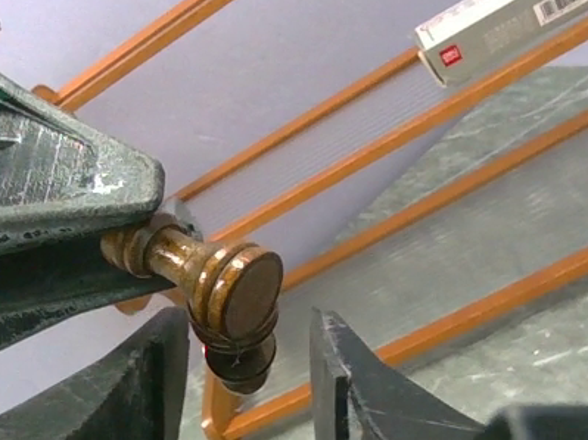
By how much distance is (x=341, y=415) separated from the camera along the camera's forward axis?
8.9 cm

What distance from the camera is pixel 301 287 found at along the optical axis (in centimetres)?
65.4

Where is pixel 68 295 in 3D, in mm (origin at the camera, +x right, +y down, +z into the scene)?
(-44, 15, 122)

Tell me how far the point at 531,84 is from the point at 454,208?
211 millimetres

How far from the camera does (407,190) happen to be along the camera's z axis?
704 mm

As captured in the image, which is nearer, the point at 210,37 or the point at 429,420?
the point at 429,420

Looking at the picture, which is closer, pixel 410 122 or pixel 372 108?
pixel 410 122

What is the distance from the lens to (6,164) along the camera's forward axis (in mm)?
119

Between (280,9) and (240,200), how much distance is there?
21.7cm

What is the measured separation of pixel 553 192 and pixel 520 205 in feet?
0.092

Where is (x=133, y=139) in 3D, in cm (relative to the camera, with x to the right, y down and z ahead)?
(-15.5, -7.7, 61.3)

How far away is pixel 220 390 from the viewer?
1.808 feet

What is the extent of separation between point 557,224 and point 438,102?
153 millimetres

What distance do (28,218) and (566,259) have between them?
1.399 feet

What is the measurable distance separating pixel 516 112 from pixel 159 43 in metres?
0.424

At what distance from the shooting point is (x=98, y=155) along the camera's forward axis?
117 mm

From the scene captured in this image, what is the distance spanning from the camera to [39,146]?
12.0 centimetres

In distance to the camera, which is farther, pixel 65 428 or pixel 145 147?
pixel 145 147

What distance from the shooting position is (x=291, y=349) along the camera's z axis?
1.917ft

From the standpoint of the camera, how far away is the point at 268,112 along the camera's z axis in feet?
2.198

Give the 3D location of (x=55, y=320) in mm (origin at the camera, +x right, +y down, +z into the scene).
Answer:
(-49, 21, 129)

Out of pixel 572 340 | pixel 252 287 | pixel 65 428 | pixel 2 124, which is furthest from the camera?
pixel 572 340

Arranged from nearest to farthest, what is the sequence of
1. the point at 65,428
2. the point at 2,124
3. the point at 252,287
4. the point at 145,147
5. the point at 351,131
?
the point at 65,428 < the point at 252,287 < the point at 2,124 < the point at 351,131 < the point at 145,147
